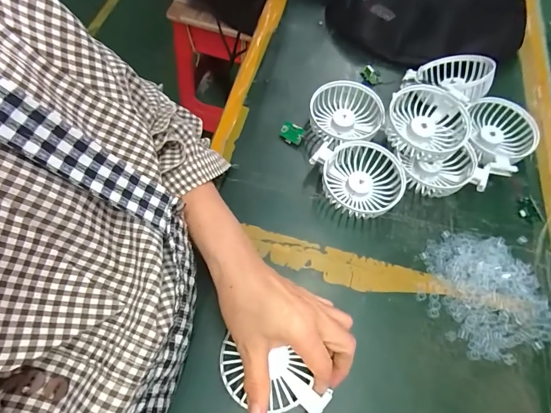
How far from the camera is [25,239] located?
0.575ft

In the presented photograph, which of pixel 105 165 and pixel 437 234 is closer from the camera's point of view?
pixel 105 165

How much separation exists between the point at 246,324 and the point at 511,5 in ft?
1.686

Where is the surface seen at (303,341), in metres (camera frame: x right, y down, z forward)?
(0.022, 0.107, 0.262)

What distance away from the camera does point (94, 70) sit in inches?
8.85

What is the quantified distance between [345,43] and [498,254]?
0.369 metres

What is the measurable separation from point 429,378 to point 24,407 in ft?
1.031

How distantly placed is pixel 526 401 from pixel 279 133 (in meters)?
0.372

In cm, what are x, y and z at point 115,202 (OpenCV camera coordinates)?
(-10.3, -0.3, 21.2)

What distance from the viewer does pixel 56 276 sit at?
0.191 metres

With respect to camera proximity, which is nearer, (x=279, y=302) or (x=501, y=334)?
(x=279, y=302)

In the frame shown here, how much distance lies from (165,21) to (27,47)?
8.474 feet

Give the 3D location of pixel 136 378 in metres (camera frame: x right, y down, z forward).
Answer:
(-0.078, 0.096, 0.185)

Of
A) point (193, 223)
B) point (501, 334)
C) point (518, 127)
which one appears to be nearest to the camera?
point (193, 223)

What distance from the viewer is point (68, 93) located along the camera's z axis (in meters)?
0.215

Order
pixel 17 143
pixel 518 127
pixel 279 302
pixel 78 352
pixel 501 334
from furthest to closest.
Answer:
pixel 518 127 > pixel 501 334 > pixel 279 302 > pixel 78 352 > pixel 17 143

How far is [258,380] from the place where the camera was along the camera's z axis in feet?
0.848

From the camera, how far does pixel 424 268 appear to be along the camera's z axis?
35.3 centimetres

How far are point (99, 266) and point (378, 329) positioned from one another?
26.1 cm

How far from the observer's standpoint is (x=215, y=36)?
0.891 meters

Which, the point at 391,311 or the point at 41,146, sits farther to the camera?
the point at 391,311

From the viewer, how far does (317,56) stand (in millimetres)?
513

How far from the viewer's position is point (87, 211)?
0.204m
